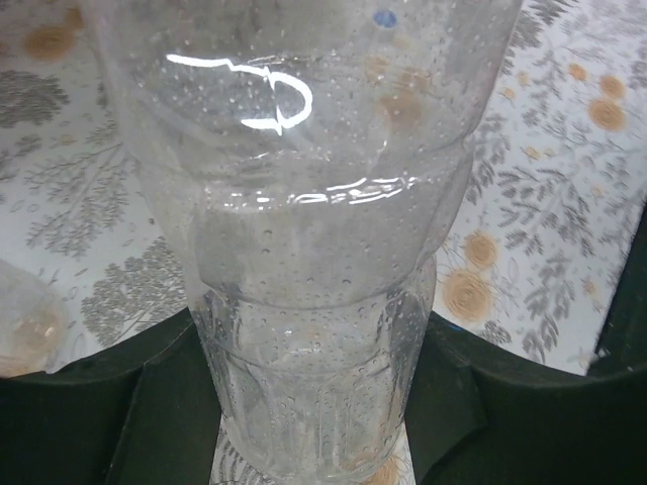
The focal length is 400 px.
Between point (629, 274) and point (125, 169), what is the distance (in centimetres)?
43.1

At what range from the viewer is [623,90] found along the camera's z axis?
412mm

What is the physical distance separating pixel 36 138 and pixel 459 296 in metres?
0.35

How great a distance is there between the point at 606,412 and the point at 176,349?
7.7 cm

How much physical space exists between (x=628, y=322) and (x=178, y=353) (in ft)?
1.23

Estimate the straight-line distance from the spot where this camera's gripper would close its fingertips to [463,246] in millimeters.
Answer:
215

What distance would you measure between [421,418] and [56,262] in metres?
0.28

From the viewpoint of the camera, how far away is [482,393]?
6.8 centimetres

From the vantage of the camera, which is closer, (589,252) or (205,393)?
(205,393)

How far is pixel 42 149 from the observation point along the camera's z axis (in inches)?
12.06

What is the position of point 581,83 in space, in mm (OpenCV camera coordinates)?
(277, -169, 407)

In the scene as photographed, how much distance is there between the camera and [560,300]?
32.0 cm

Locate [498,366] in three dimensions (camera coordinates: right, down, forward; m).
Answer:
(0.035, 0.023, 0.076)

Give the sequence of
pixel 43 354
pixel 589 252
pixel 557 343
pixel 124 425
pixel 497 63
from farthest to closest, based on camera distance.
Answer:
1. pixel 497 63
2. pixel 589 252
3. pixel 557 343
4. pixel 43 354
5. pixel 124 425

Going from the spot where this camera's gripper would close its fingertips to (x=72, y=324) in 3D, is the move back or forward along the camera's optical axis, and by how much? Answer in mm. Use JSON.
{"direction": "forward", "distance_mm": 117}

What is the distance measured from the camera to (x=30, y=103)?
1.043 ft

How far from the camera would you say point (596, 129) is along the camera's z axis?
389 millimetres

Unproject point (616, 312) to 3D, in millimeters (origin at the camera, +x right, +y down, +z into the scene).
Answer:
(250, 55, 326)

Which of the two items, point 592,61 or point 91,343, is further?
point 592,61

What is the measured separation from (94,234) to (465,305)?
28.5 centimetres

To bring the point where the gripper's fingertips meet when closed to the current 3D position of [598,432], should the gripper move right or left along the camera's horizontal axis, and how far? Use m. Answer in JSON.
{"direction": "right", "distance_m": 0.034}

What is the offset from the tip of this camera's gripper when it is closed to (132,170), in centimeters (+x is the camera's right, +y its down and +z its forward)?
(-14.2, -7.8, 16.1)

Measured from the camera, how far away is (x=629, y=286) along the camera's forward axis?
1.103 ft

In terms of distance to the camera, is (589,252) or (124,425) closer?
(124,425)

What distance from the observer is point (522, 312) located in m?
0.31

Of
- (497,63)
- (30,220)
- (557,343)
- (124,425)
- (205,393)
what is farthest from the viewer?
(497,63)

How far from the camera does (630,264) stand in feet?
1.13
